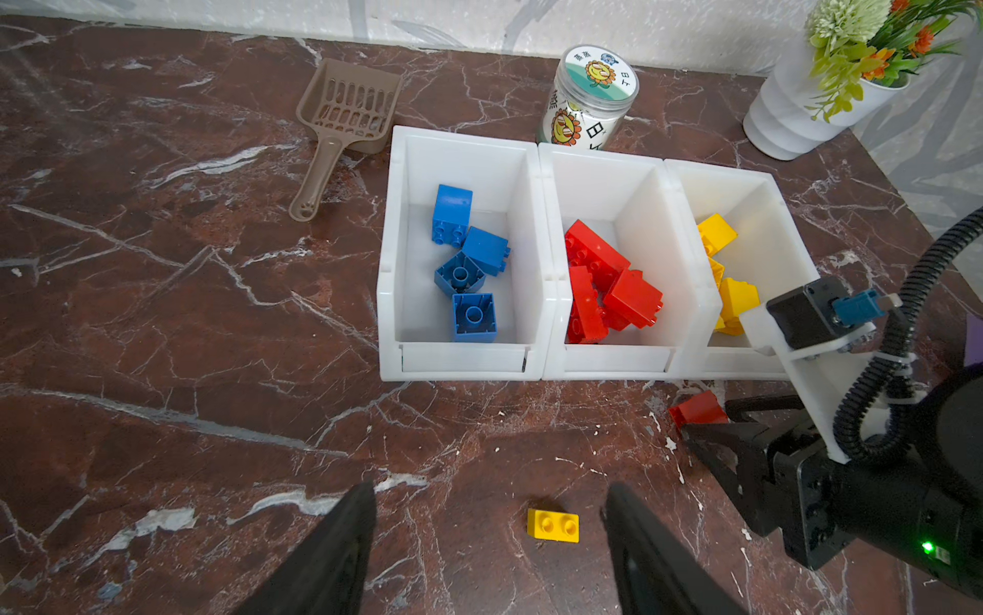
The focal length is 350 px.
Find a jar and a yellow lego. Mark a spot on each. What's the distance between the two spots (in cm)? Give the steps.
Jar: at (595, 84), depth ~ 33.7 cm
Yellow lego: at (551, 526), depth ~ 23.6 cm
Offset in the image plane ~ 34.8 cm
Depth offset = 33.7 - 23.6 = 10.1 cm
Distance = sqrt(offset in the image plane**2 + depth offset**2) = sqrt(34.8**2 + 10.1**2) = 36.2 cm
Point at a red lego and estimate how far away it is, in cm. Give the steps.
Position in the image: (633, 298)
Edges: (614, 284), (658, 310)
Size in the image = sqrt((658 - 614)**2 + (310 - 284)**2) = 51 px
True size ~ 4.1 cm
Distance = focal length * true size / size in the image = 350 * 4.1 / 51 = 28.1 cm
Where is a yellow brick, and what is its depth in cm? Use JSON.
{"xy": [739, 293], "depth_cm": 33.2}
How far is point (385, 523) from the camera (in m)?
0.237
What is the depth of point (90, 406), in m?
0.234
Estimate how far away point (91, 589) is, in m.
0.200
